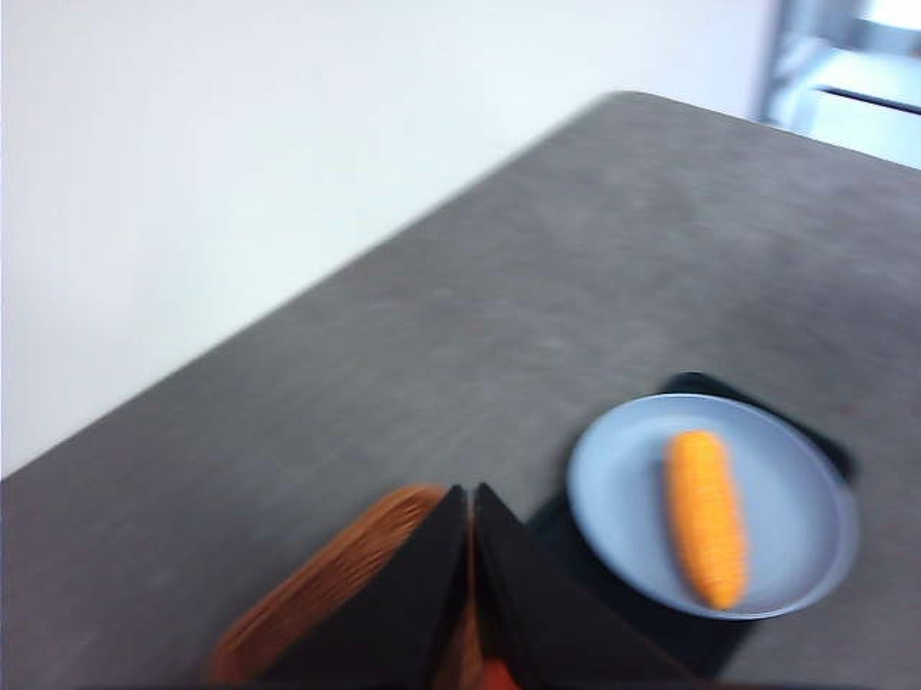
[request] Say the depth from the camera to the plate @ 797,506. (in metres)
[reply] 0.52 m from the camera.
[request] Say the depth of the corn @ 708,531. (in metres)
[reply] 0.48 m from the camera.
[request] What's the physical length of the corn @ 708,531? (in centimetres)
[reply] 15 cm, roughly.
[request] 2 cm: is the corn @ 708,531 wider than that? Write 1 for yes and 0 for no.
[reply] 1
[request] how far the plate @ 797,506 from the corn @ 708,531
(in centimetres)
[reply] ~10 cm
